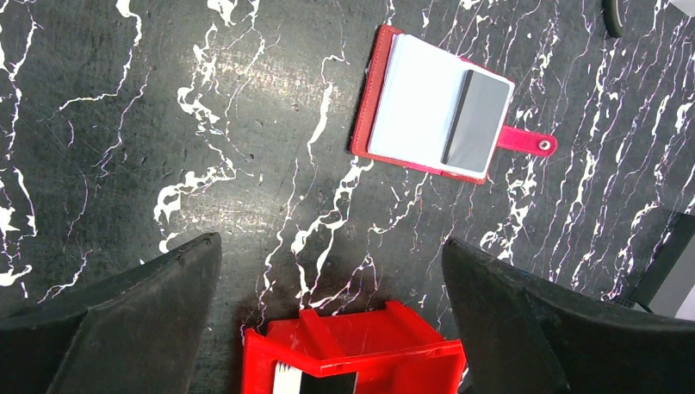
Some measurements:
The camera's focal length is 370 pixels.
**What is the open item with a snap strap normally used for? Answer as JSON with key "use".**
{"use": "holding cards"}

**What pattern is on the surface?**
white marble-like veins on black

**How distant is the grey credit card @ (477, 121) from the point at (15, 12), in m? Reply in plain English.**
Straight-line distance, the point at (15, 12) to the grey credit card @ (477, 121): 0.338 m.

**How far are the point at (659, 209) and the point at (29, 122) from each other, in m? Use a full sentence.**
The point at (659, 209) and the point at (29, 122) sit about 0.738 m from each other.

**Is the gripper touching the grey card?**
no, it isn't touching it

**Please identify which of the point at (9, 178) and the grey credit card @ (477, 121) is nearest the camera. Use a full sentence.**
Of the point at (9, 178) and the grey credit card @ (477, 121), the one in front from the camera's view is the point at (9, 178).

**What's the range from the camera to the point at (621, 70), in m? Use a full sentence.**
The estimated depth of the point at (621, 70) from the camera is 0.437 m.

